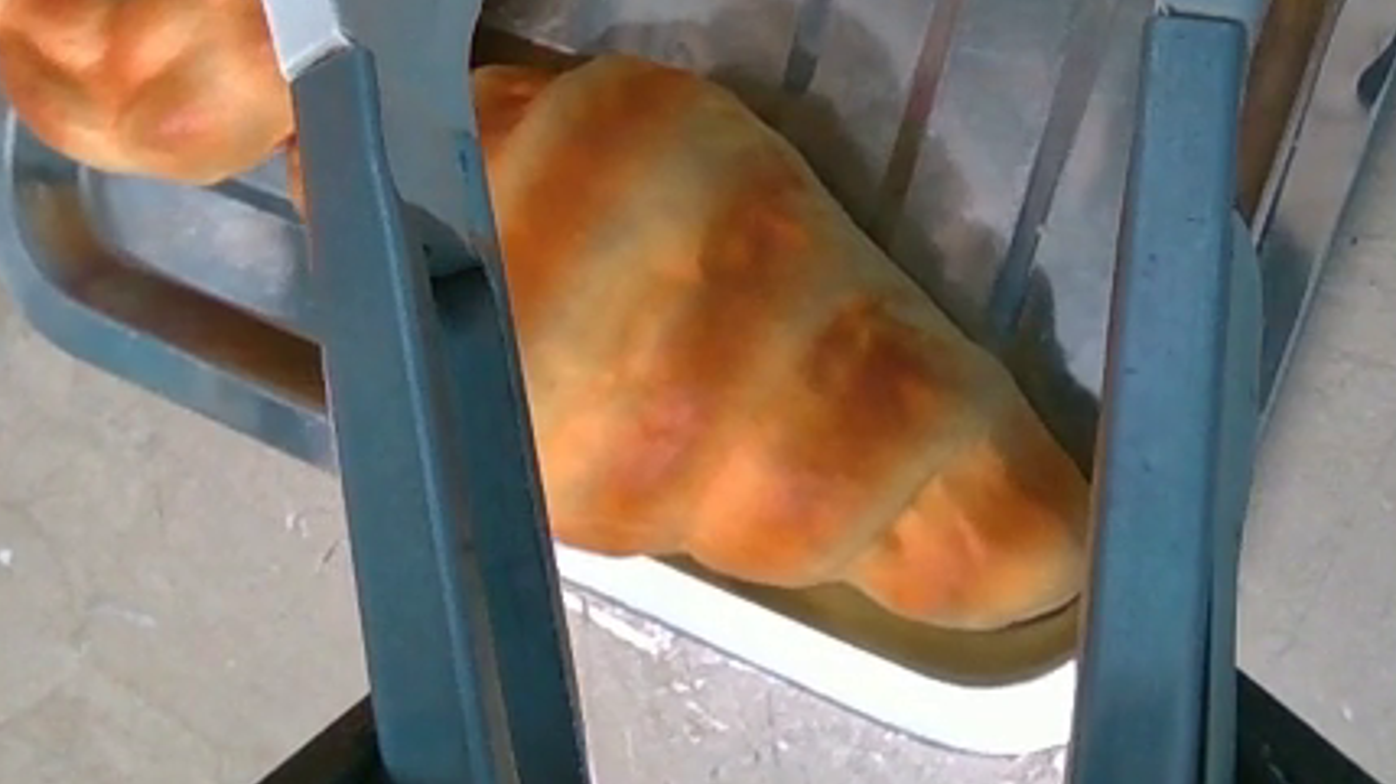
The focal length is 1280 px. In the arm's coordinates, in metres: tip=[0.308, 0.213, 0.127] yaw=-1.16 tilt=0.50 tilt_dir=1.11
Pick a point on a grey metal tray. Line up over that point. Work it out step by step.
Grey metal tray: at (929, 11)
Where the gripper would land: (1045, 441)
Error right in the picture ≈ -0.020 m
Error up in the picture ≈ 0.066 m
Picture right, in the arm's axes = (cos(yaw), sin(yaw)) = (cos(-1.16), sin(-1.16)) = (0.399, -0.917)
Picture up, in the arm's axes = (-sin(yaw), cos(yaw)) = (0.917, 0.399)
Move = error right × picture right + error up × picture up = -0.020 × (0.399, -0.917) + 0.066 × (0.917, 0.399) = (0.053, 0.045) m
Goal = tip + move = (0.308, 0.213) + (0.053, 0.045) = (0.361, 0.258) m
Distance to move = √(0.053² + 0.045²) = 0.070 m
Lined up to begin with (within 0.02 m)? 0.070 ≥ 0.02, so no
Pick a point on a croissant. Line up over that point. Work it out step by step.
Croissant: at (753, 401)
Where the gripper would land: (1045, 441)
Error right in the picture ≈ -0.037 m
Error up in the picture ≈ 0.008 m
Picture right, in the arm's axes = (cos(yaw), sin(yaw)) = (cos(-1.16), sin(-1.16)) = (0.399, -0.917)
Picture up, in the arm's axes = (-sin(yaw), cos(yaw)) = (0.917, 0.399)
Move = error right × picture right + error up × picture up = -0.037 × (0.399, -0.917) + 0.008 × (0.917, 0.399) = (-0.007, 0.037) m
Goal = tip + move = (0.308, 0.213) + (-0.007, 0.037) = (0.301, 0.250) m
Distance to move = √((-0.007)² + 0.037²) = 0.038 m
Lined up to begin with (within 0.02 m)? 0.038 ≥ 0.02, so no
